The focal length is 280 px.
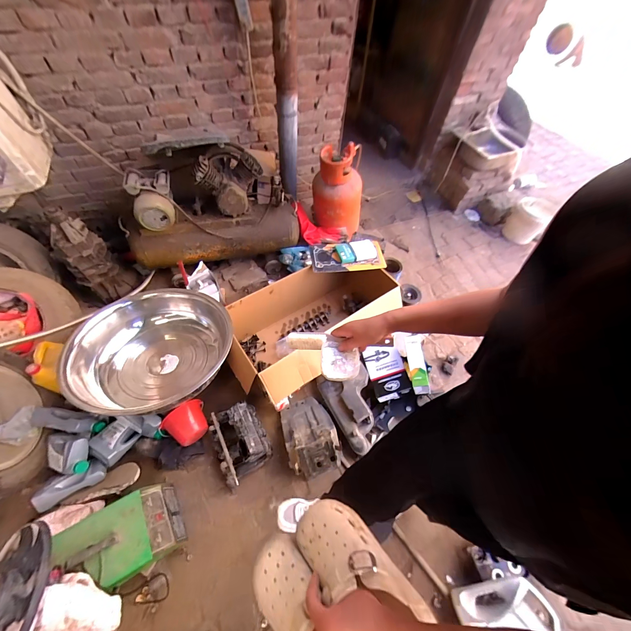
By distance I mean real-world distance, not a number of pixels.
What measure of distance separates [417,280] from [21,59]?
7.294 ft

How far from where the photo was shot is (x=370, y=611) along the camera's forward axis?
0.37m

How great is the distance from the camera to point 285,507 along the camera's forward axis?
104.0 cm

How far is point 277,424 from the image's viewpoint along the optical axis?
1350 mm

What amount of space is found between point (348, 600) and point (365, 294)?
1.48 m

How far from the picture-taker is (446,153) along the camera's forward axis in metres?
2.21

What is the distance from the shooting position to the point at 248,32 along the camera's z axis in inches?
57.06

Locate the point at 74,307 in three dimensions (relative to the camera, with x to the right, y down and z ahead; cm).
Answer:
(-118.0, -4.1, 135.3)

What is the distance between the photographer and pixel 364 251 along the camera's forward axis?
150.7 cm

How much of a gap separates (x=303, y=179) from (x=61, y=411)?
191.5 cm

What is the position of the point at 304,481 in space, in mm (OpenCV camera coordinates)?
(-48, 732, 1222)

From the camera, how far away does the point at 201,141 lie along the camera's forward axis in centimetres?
126.3

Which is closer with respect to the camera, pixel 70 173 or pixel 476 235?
pixel 70 173

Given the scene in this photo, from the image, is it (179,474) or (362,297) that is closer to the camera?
(179,474)

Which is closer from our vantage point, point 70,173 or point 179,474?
point 179,474

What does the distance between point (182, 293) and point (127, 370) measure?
1.273ft

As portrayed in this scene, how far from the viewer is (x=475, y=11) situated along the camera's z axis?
155.9cm

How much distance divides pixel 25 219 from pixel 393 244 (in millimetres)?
2256

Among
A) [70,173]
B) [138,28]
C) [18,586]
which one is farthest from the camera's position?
[70,173]

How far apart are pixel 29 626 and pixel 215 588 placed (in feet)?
1.76

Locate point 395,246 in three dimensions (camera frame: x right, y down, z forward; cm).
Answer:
(59.1, -51.0, 203.7)

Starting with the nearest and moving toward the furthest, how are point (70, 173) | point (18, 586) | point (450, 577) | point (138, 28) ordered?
point (18, 586) → point (450, 577) → point (138, 28) → point (70, 173)

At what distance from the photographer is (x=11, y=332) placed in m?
1.21
